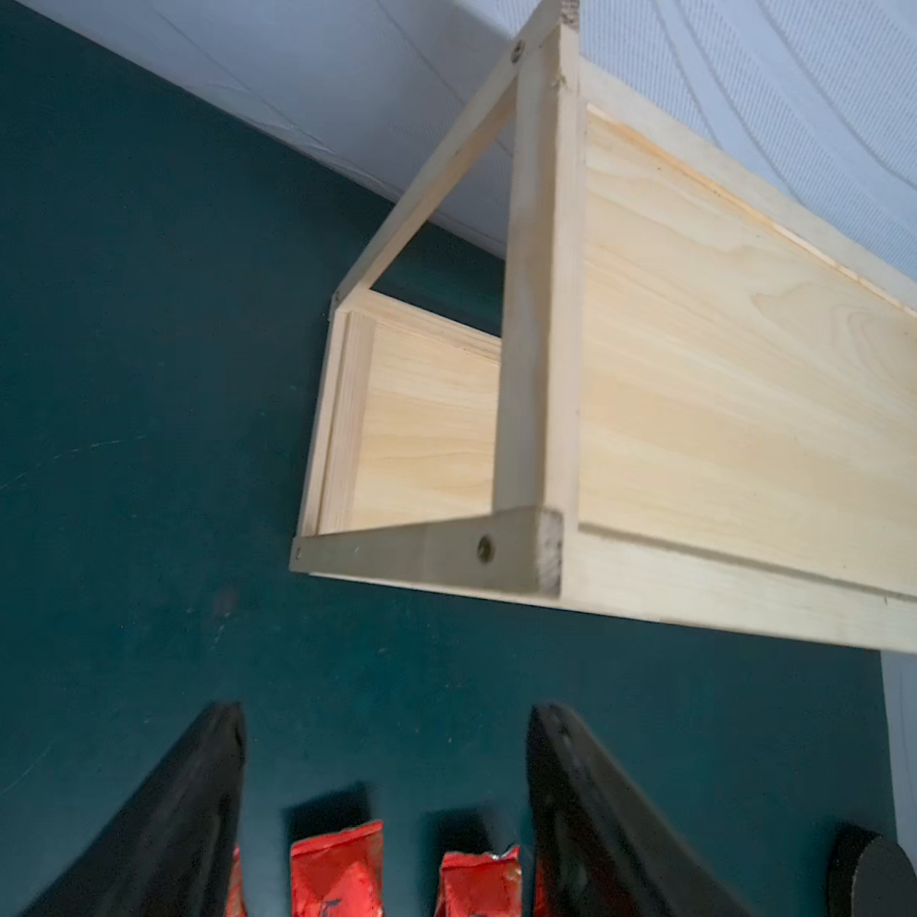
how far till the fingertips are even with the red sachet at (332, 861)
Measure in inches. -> 3.7
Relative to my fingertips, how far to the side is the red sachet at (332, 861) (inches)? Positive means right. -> -1.2
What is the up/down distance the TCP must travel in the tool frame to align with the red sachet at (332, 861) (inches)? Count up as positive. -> -9.3
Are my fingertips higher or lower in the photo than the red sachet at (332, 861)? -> higher
